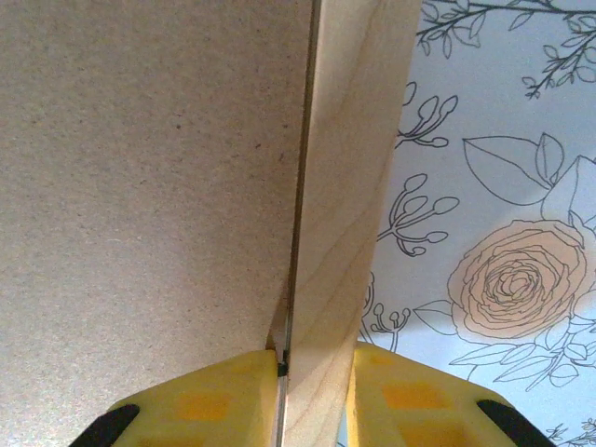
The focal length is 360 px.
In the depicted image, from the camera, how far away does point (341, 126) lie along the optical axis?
6.9cm

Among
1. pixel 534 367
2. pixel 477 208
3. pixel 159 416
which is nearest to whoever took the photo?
pixel 159 416

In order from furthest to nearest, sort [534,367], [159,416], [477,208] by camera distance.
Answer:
[534,367]
[477,208]
[159,416]

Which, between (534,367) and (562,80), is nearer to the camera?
(562,80)

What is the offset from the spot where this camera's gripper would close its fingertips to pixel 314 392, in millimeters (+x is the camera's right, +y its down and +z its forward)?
(2, 8, 1)

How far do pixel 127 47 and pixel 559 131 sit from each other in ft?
0.301

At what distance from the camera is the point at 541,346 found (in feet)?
0.349

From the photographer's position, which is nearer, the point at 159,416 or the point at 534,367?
the point at 159,416

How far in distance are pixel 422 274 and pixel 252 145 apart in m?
0.053

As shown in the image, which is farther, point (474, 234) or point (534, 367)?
point (534, 367)

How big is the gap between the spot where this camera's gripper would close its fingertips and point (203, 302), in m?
0.031

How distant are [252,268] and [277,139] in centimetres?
3.4

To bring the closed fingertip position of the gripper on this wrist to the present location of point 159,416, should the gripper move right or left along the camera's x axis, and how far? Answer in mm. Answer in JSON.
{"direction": "left", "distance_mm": 25}

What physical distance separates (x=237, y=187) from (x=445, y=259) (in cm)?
5.5

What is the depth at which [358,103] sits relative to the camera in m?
0.067

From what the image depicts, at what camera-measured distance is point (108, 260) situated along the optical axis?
0.089 m

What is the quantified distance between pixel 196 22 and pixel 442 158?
57mm

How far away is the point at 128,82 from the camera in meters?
0.072

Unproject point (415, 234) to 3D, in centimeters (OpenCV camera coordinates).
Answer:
(2.8, 0.3, 8.8)

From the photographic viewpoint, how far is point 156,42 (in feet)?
0.227

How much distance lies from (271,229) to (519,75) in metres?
0.062

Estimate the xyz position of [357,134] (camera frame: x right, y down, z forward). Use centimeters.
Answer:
(1.1, -1.7, 7.0)

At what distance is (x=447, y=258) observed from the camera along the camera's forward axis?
3.61 inches

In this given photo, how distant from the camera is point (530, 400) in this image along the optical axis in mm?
117

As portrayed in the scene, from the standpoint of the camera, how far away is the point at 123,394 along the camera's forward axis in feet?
0.351

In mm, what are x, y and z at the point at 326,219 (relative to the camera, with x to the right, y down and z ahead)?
(5, -1, 77)

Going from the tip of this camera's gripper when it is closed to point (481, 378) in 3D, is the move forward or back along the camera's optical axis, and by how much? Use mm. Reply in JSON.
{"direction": "forward", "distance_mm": 18}
